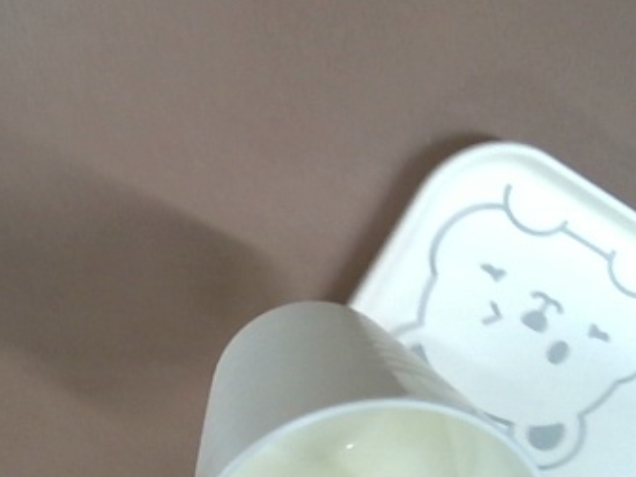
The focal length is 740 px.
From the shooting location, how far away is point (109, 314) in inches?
10.43

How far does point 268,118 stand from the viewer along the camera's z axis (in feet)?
0.87

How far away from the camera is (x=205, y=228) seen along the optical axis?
267mm

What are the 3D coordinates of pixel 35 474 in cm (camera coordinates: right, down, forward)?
(-10.9, 9.1, 26.8)

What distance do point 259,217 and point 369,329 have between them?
3.07 inches

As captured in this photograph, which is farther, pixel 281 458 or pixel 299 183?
pixel 299 183

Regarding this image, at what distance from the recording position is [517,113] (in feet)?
0.92

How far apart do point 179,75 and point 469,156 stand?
106 millimetres

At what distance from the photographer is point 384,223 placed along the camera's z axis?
27.7 centimetres

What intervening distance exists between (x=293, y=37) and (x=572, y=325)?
5.95 inches

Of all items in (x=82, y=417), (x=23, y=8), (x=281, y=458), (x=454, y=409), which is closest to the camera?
(x=454, y=409)

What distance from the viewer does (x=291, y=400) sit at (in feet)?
0.49

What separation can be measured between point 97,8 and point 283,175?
0.09m

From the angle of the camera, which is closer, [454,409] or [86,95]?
[454,409]

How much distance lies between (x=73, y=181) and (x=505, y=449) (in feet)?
0.57

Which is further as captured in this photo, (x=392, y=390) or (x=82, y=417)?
(x=82, y=417)

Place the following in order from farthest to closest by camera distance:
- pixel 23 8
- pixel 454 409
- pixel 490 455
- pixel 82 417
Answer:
1. pixel 82 417
2. pixel 23 8
3. pixel 490 455
4. pixel 454 409

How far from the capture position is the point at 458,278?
0.28 m

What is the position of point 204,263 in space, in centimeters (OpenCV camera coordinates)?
(-4.2, 0.9, 26.8)

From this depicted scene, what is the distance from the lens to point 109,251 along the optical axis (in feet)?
0.86

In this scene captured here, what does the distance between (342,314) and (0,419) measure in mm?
143

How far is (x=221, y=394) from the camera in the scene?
0.19m

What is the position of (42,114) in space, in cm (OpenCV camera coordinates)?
(-9.6, -4.3, 25.1)
